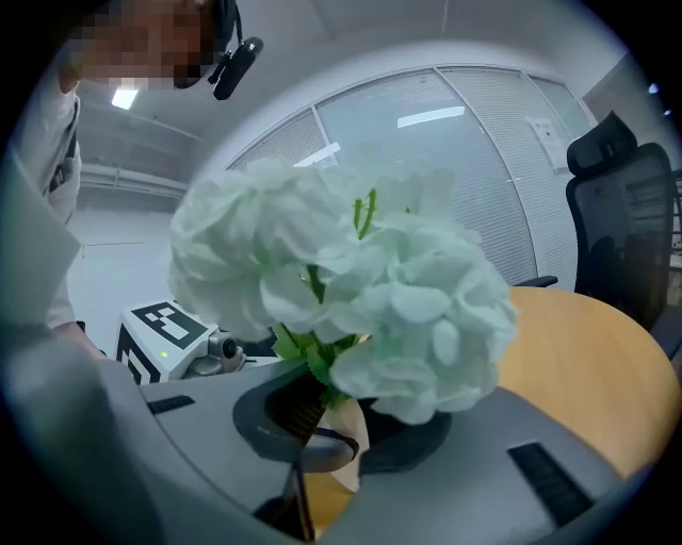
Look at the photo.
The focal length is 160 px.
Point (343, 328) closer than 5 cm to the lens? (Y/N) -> N
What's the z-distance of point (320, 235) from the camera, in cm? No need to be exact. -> roughly 7 cm
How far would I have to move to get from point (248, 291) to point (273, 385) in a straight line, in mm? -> roughly 46 mm
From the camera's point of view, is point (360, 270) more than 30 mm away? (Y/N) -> Y
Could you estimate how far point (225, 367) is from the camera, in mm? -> roughly 115 mm
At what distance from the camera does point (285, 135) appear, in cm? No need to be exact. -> roughly 106 cm
